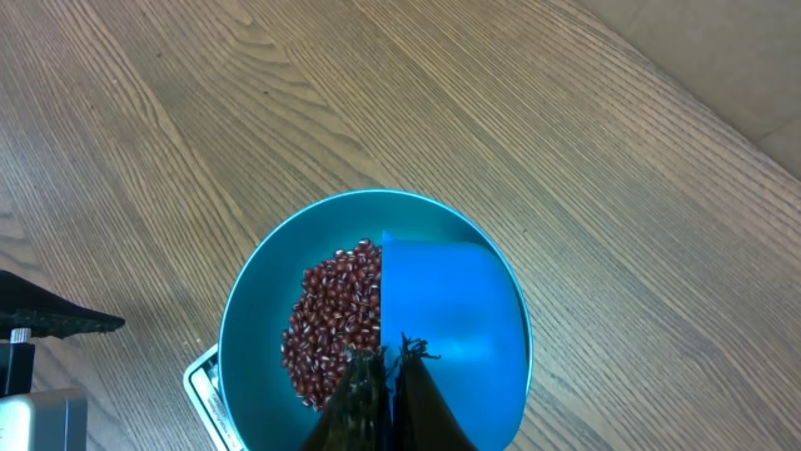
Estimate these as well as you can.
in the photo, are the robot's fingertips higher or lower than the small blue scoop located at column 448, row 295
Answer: Lower
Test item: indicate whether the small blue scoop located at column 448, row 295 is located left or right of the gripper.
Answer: Right
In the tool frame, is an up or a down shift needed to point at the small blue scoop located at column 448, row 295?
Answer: Down
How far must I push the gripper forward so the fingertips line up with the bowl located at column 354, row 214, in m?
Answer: 0.162 m
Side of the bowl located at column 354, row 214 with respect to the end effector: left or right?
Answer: Left
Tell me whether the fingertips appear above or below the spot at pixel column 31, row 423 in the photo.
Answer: Above
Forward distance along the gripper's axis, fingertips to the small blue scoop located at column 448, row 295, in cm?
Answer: 8.5 cm
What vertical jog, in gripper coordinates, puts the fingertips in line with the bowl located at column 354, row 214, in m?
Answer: 0.029 m down
